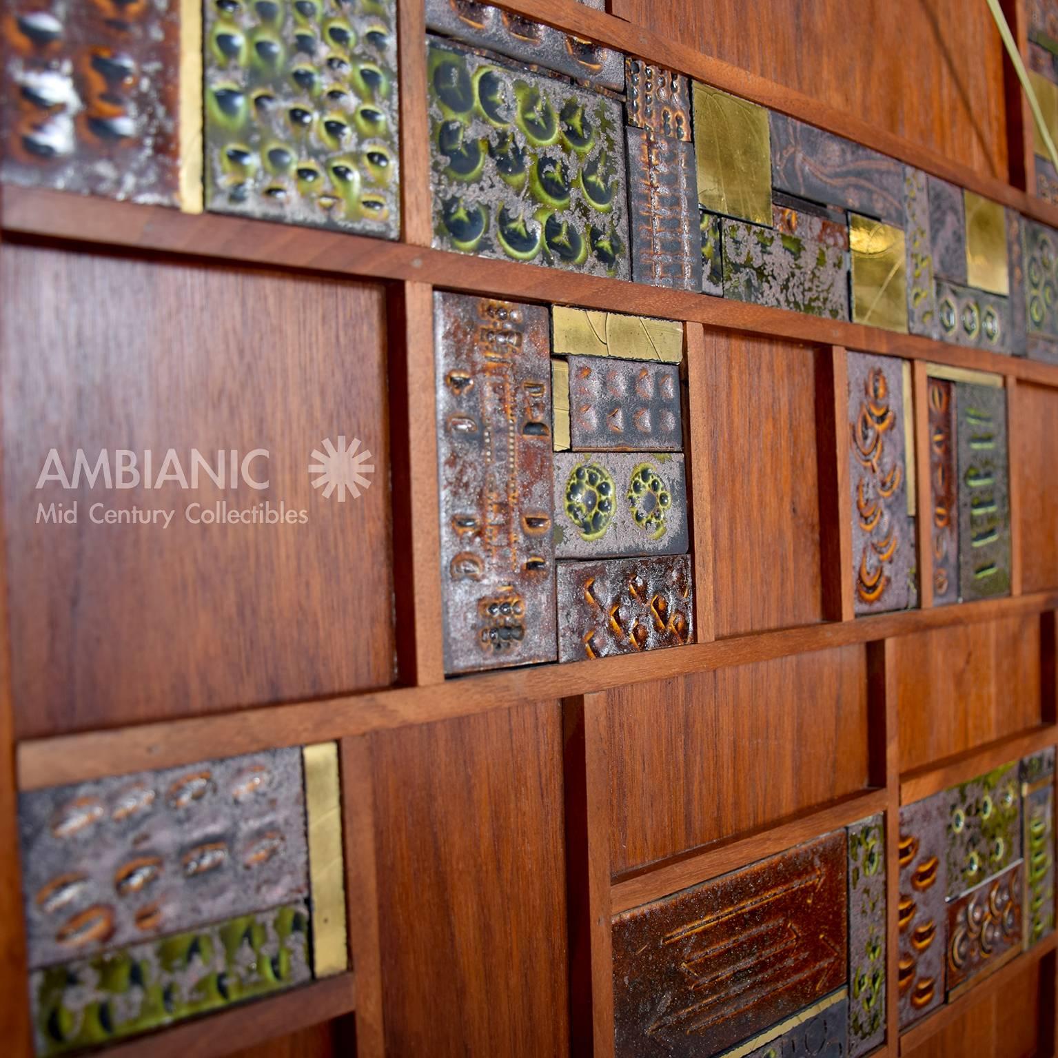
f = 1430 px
The distance separating the mosaic tile panel located at (494, 482) and the vertical wood slat located at (413, 486) is roughly 4.1 centimetres.
The physical length of the mosaic tile panel located at (494, 482) comes to roughly 15.1 centimetres.
The real-world width of the mosaic tile panel located at (494, 482) is close to 4.6 centimetres.
The object referred to as the vertical wood slat located at (413, 486) is roughly 15.7 centimetres long.
The breadth of the vertical wood slat located at (413, 486) is about 1.6 centimetres.
